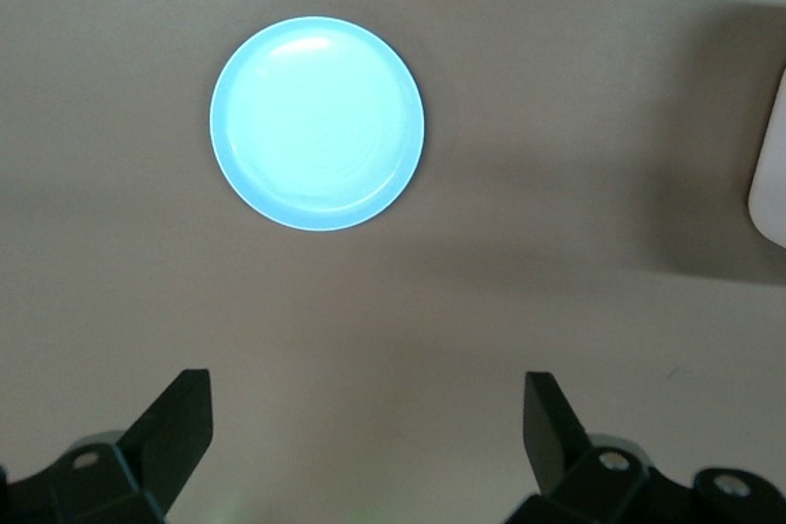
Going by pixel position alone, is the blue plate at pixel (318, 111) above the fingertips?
yes
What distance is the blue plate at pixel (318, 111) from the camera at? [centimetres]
47.0 centimeters
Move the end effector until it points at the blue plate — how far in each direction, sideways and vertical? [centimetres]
left: 6.3 centimeters, up: 11.3 centimeters
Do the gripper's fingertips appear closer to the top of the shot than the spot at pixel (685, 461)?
yes
